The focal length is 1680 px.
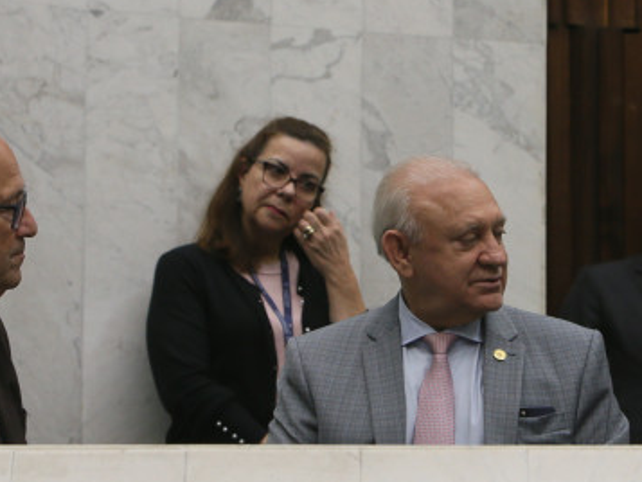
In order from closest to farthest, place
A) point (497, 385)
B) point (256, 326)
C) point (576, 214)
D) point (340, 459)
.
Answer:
point (340, 459) < point (497, 385) < point (256, 326) < point (576, 214)

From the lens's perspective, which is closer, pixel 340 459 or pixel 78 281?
pixel 340 459

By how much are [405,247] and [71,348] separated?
1.97 m

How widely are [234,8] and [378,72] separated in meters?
0.49

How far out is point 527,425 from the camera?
10.2 ft

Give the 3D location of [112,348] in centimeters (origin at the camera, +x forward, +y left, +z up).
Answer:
(505, 62, -32)

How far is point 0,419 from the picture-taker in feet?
10.4

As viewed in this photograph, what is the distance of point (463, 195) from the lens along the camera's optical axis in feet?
10.8

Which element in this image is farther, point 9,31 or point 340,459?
point 9,31

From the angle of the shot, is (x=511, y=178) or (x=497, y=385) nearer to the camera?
(x=497, y=385)

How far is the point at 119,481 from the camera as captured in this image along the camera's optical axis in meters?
2.14

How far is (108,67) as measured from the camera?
5143 millimetres

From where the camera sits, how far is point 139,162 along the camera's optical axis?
512 centimetres

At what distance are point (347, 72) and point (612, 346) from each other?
1.23 metres

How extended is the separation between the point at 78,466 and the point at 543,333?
135cm

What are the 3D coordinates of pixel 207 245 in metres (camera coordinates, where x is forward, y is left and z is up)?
(4.74, 0.32, -0.01)

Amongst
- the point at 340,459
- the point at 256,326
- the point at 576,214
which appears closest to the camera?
the point at 340,459

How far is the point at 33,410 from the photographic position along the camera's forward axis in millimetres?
4972

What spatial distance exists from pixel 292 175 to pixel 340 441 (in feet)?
5.15

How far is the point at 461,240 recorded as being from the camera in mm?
3223

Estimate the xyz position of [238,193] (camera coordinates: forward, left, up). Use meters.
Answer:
(4.77, 0.23, 0.13)

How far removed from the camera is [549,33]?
569 centimetres

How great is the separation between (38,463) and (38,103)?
3.07 m
